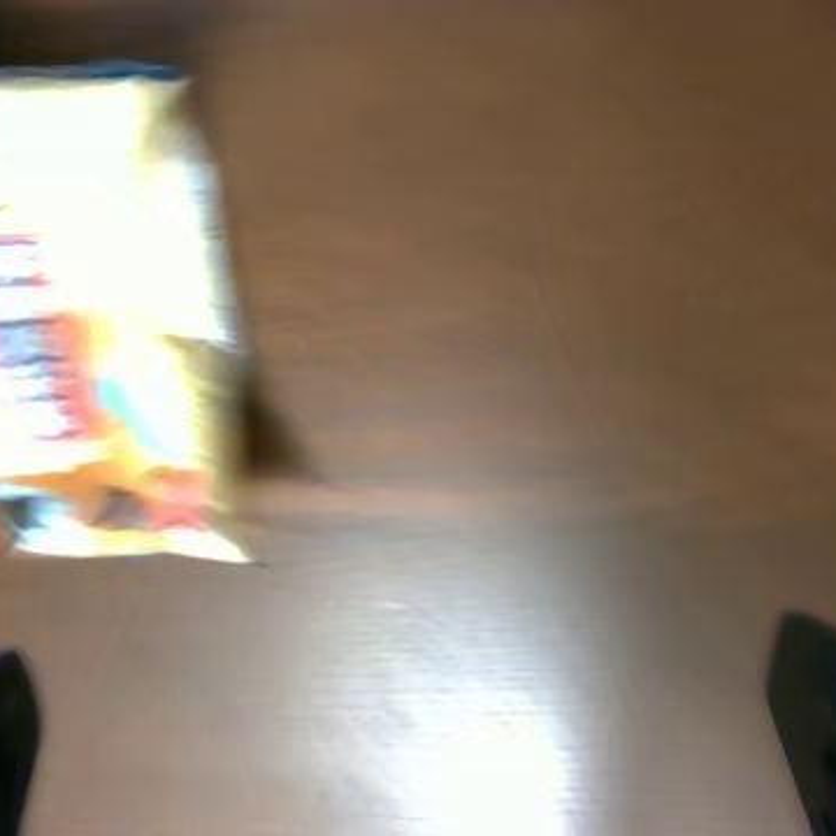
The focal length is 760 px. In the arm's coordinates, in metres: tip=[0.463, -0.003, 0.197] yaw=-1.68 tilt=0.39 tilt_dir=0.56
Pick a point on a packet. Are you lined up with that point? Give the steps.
Packet: pixel (38, 170)
Spot straight below the gripper: (512, 440)
Offset right in the picture ≈ -0.168 m
Offset up in the picture ≈ 0.100 m
Picture right, in the arm's axes = (cos(yaw), sin(yaw)) = (cos(-1.68), sin(-1.68)) = (-0.109, -0.994)
Picture up, in the arm's axes = (-sin(yaw), cos(yaw)) = (0.994, -0.109)
Move = offset right × picture right + offset up × picture up = -0.168 × (-0.109, -0.994) + 0.100 × (0.994, -0.109) = (0.118, 0.156) m
New position = tip + move = (0.463, -0.003) + (0.118, 0.156) = (0.581, 0.153) m
Length of the move = √(0.118² + 0.156²) = 0.196 m
Lined up (within 0.02 m)? 0.196 ≥ 0.02, so no
